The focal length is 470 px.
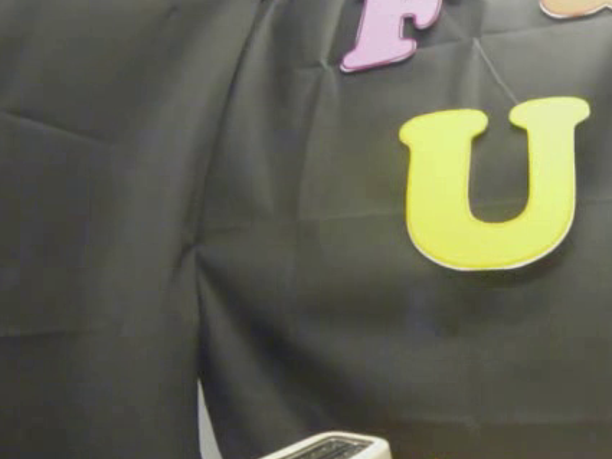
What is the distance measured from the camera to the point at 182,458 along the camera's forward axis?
0.87 m

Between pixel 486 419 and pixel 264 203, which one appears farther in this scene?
pixel 264 203

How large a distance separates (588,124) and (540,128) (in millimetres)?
87

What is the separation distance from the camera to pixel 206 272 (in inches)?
42.28

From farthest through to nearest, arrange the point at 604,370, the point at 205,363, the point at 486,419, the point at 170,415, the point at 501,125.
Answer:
1. the point at 205,363
2. the point at 170,415
3. the point at 501,125
4. the point at 486,419
5. the point at 604,370

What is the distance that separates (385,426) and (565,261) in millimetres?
480

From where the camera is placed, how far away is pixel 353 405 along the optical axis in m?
0.83

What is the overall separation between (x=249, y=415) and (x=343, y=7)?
1.12 metres

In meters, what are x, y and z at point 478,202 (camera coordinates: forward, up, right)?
(0.763, 0.056, 0.299)

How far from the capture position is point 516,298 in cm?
68.2

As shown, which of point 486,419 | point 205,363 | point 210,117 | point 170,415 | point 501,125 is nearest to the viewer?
point 486,419

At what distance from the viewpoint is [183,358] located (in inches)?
38.09

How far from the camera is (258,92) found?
3.808ft

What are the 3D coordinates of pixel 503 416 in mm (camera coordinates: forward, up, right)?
(659, -359, 302)

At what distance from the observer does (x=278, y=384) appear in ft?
3.10

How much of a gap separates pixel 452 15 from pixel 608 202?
0.61 m

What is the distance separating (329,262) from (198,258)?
36.2 cm

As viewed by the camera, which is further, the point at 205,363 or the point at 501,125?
the point at 205,363

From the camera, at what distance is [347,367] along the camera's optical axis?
0.84m

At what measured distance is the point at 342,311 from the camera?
0.87 meters

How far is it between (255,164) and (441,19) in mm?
552

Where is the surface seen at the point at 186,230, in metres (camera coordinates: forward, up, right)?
(1.065, 0.001, -0.289)

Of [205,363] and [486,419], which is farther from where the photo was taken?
[205,363]
